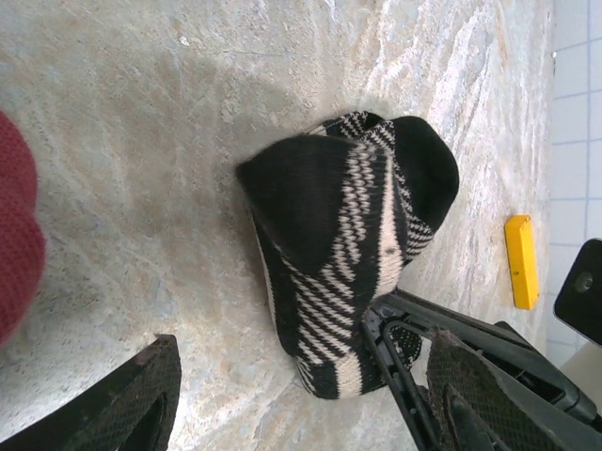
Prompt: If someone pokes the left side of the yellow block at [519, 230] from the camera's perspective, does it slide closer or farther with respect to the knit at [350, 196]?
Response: Farther

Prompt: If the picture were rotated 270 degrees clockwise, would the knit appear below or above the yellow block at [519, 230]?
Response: Below

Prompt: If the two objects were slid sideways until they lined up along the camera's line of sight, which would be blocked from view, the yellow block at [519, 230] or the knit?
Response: The yellow block

